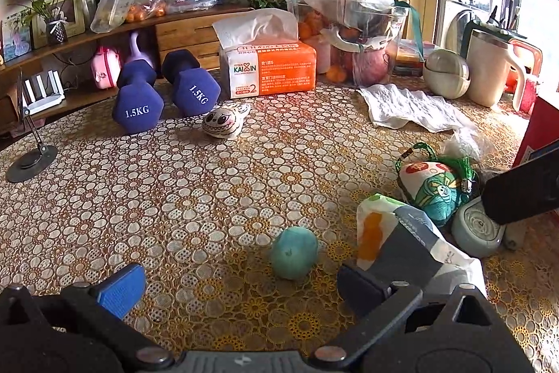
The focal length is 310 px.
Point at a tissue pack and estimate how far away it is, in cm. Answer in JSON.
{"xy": [264, 58], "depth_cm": 38.5}
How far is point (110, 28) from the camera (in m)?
1.194
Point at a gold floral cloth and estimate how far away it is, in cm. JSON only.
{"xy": [183, 202], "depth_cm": 26.3}
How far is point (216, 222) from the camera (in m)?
0.243
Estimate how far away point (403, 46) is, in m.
0.523
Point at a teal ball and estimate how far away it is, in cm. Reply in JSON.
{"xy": [293, 256], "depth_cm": 18.8}
